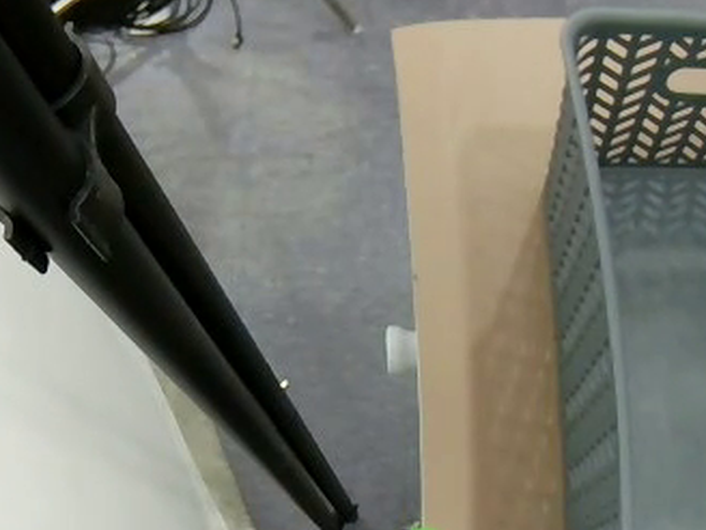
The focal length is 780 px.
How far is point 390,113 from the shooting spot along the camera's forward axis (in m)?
1.544

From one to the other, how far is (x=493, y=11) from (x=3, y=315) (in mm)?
1279

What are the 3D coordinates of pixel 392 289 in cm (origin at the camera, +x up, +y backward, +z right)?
(-4.3, -138.9, 7.2)

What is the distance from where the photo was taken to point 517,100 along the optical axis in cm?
47.9

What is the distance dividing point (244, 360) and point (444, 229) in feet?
0.443

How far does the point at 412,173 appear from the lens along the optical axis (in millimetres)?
462

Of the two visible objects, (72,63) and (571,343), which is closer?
(72,63)

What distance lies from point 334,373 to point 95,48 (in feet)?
3.101

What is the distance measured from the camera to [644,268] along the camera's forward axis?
1.402 ft

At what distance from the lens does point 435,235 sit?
44.4cm

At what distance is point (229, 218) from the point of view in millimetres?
1469

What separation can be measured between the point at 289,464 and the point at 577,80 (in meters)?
0.354

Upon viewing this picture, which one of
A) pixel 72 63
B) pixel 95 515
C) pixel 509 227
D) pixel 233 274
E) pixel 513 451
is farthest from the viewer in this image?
pixel 233 274

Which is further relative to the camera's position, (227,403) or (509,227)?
(509,227)

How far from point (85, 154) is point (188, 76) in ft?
4.921

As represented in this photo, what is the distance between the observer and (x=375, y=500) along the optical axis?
1237mm

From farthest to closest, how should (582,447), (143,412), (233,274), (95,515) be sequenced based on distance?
(233,274)
(143,412)
(95,515)
(582,447)

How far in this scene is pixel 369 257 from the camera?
1.419 metres

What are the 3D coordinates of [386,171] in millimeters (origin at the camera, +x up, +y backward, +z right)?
(179, -1491, 66)

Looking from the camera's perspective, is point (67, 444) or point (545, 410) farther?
point (67, 444)

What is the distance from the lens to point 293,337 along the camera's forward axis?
136.3 cm

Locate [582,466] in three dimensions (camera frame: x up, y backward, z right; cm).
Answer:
(-8.8, -33.8, 10.6)

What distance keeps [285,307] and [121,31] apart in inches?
31.35
